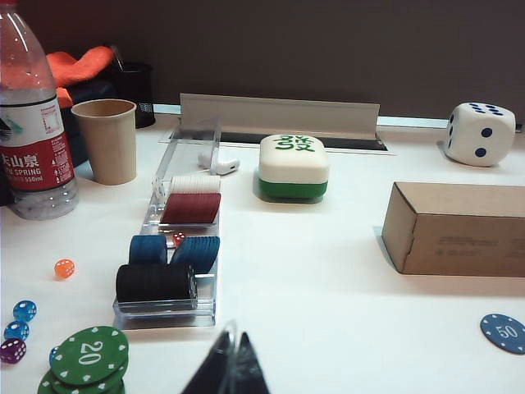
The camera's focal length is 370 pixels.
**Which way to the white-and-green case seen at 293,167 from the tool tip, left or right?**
Right

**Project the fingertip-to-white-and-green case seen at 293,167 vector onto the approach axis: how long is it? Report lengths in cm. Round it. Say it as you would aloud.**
Thirty-three centimetres

